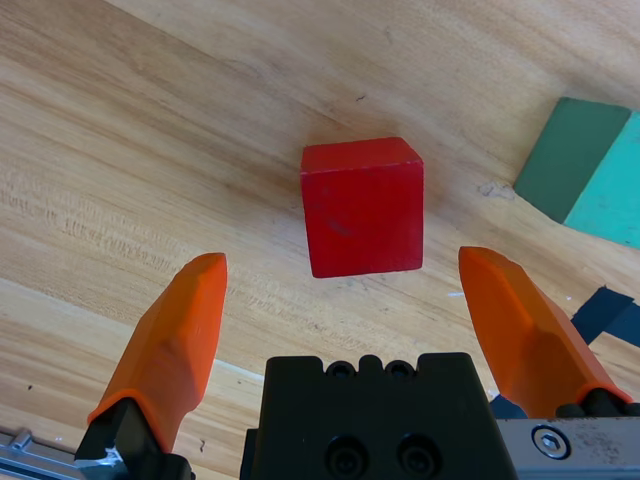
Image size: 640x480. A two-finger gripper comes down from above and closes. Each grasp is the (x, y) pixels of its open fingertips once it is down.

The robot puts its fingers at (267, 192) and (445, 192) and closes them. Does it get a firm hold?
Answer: Yes

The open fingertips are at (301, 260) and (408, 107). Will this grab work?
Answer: Yes

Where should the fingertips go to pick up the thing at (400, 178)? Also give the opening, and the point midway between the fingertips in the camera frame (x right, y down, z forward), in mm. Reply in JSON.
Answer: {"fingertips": [[281, 202], [435, 187]], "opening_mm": 62, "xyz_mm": [16, -19, 160]}

